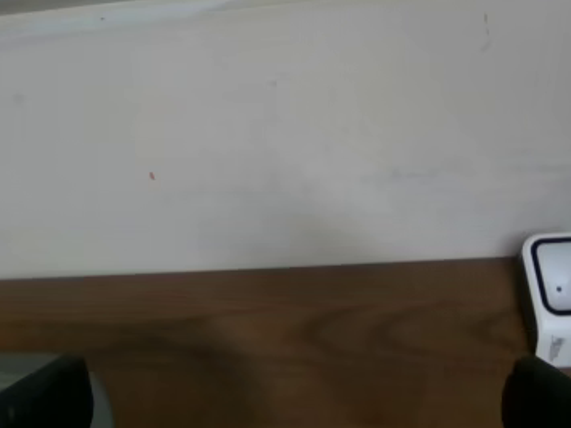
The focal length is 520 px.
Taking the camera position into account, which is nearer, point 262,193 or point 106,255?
point 262,193

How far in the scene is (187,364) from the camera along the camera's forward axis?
62.1 cm

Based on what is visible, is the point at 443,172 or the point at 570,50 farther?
the point at 443,172

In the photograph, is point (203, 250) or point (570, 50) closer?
point (570, 50)

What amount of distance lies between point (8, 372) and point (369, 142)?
0.391 m

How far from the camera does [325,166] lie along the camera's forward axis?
0.582 meters

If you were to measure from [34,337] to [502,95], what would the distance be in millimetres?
628

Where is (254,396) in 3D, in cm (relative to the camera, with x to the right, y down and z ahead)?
(-3.3, 20.0, 57.8)

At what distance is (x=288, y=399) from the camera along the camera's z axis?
1.874 ft

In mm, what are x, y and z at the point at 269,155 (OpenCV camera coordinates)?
(-18, -65, 576)

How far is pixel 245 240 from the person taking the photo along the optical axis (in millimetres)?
675

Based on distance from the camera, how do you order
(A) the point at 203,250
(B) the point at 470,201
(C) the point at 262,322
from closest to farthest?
(B) the point at 470,201, (C) the point at 262,322, (A) the point at 203,250

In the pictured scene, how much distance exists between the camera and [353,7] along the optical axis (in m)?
0.458

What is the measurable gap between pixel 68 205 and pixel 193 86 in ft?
0.814

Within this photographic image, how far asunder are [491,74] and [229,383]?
428 millimetres

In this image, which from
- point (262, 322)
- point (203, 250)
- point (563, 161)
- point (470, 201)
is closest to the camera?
point (563, 161)

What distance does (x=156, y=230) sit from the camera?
0.674 metres

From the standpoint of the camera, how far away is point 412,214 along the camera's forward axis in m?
0.626

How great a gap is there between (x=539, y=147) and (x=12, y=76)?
1.808ft

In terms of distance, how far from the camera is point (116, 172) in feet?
1.998

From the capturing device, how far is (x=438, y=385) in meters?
0.557

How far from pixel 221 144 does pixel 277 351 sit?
24.9cm

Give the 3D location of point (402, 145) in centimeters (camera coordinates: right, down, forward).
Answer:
(12.6, -7.3, 55.6)
